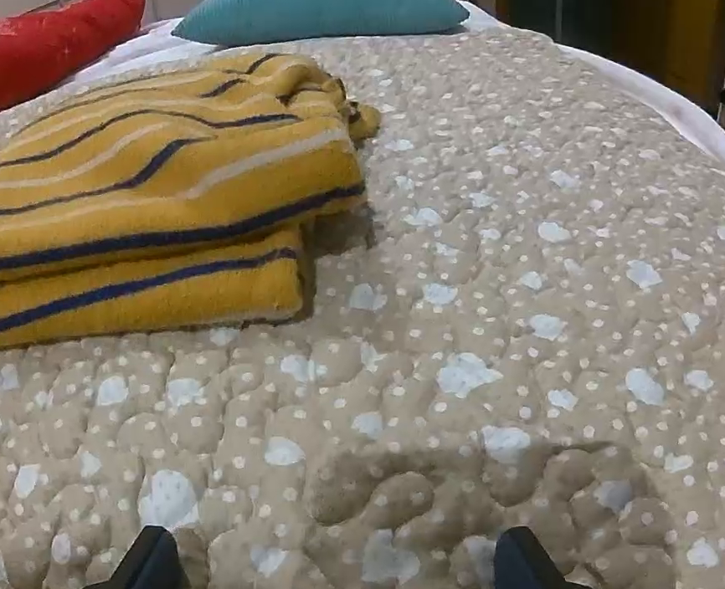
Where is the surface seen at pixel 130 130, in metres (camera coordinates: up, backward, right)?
(0.074, -0.196, -0.096)

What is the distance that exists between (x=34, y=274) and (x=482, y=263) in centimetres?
17.0

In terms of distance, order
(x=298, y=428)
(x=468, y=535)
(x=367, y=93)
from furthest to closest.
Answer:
(x=367, y=93) > (x=298, y=428) > (x=468, y=535)

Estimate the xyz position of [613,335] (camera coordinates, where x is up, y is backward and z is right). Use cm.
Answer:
(-1.1, -15.8, 8.4)

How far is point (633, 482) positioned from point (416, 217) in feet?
0.476

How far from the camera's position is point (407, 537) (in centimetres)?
11.0

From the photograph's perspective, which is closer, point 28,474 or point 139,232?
point 28,474

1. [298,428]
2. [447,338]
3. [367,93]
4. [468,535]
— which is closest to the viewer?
[468,535]

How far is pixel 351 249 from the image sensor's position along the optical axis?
0.205 metres

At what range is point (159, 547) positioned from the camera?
91 millimetres

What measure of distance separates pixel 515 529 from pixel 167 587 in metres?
0.076

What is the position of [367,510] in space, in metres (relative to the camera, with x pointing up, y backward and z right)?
(-0.052, -0.116, 0.001)

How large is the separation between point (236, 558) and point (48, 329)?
117mm

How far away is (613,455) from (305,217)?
12.5 centimetres

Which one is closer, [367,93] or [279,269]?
[279,269]

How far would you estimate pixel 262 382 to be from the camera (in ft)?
0.493

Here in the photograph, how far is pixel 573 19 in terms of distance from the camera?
2612mm

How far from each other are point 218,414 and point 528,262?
0.129 meters

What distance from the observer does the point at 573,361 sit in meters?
0.150

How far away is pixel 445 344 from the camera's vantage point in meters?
0.159

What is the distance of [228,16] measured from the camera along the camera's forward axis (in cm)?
68.0

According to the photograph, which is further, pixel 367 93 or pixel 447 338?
pixel 367 93

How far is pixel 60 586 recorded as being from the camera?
9.7 cm
